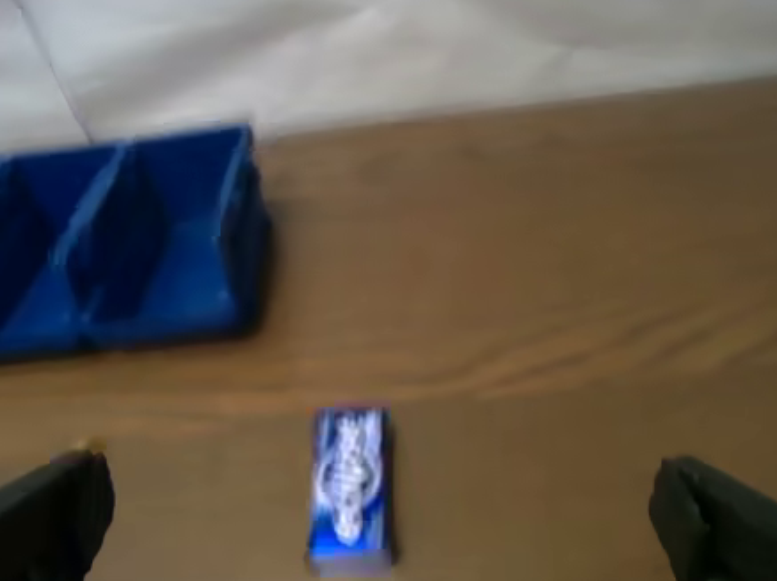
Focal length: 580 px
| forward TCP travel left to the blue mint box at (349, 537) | 3.7 inches |
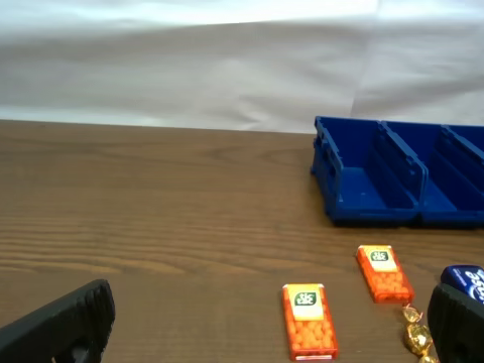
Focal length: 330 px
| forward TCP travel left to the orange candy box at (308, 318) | 4.8 inches |
